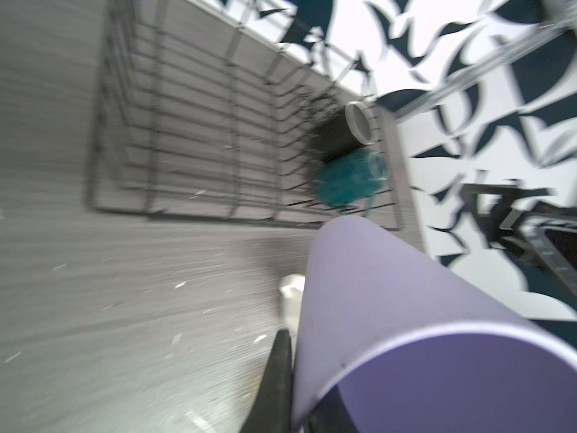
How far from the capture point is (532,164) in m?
0.623

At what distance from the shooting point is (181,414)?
0.272m

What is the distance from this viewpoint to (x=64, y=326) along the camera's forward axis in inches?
9.05

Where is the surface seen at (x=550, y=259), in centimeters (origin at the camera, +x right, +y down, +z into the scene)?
(22.1, 3.4, 19.9)

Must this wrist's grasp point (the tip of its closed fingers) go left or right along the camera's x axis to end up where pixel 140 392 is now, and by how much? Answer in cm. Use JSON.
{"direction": "left", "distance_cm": 15.3}

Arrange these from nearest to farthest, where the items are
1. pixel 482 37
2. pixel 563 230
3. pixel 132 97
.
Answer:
1. pixel 563 230
2. pixel 132 97
3. pixel 482 37

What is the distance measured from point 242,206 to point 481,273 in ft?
2.373

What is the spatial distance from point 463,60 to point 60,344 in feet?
3.318

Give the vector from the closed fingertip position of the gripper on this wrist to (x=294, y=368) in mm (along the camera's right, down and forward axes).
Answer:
(0, -3, -21)

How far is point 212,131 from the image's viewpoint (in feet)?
1.225

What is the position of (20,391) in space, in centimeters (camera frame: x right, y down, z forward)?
(-22.0, 13.4, 20.7)

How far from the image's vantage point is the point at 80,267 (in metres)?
0.245

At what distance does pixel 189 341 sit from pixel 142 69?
0.340 m

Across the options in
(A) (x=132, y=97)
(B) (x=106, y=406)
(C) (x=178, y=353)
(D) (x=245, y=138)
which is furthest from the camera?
(D) (x=245, y=138)

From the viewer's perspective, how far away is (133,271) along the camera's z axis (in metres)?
0.272

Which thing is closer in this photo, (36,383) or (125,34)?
(36,383)

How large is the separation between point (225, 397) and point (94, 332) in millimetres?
164

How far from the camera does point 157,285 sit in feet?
0.932

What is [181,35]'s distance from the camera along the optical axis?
0.381 metres

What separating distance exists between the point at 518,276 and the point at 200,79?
86.7 cm

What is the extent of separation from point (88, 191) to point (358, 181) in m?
0.356

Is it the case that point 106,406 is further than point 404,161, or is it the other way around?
point 404,161

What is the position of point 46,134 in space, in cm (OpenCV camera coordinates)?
(-24.8, -7.9, 24.9)

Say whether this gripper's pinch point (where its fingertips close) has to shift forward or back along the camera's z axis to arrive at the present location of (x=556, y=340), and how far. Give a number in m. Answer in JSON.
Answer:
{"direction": "back", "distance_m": 0.044}

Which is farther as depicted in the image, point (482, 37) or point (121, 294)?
point (482, 37)

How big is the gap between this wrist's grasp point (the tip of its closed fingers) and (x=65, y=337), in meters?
0.252

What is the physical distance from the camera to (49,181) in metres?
0.243
